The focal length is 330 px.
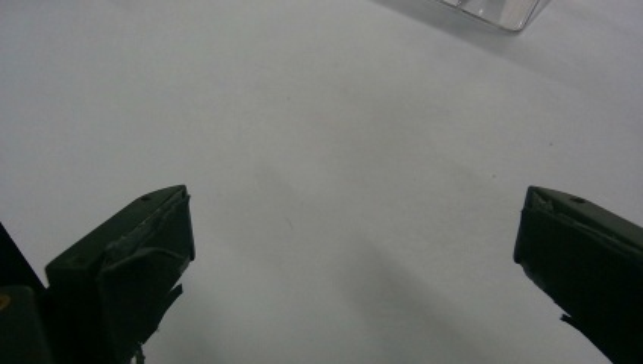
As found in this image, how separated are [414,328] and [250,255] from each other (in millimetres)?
78

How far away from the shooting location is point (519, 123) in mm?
177

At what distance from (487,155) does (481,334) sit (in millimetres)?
87

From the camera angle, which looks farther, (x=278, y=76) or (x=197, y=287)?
(x=278, y=76)

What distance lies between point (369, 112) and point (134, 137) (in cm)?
13.8

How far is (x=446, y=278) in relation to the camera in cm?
14.3

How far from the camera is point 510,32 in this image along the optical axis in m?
0.208

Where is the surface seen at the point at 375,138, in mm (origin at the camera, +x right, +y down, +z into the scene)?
(30, -24, 179)

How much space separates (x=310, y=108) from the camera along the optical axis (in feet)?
0.627

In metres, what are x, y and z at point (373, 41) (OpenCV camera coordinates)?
(0.035, -0.091, 0.212)

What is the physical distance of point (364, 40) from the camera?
0.701ft

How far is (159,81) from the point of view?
8.33 inches

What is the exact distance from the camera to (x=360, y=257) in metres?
0.150

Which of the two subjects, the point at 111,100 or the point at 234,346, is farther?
the point at 111,100

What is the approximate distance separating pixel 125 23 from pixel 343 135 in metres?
0.191

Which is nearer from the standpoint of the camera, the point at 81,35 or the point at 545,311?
the point at 545,311

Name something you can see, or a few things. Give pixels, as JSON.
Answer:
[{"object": "clear box", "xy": [493, 8]}]

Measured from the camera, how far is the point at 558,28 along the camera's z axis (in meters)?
0.207
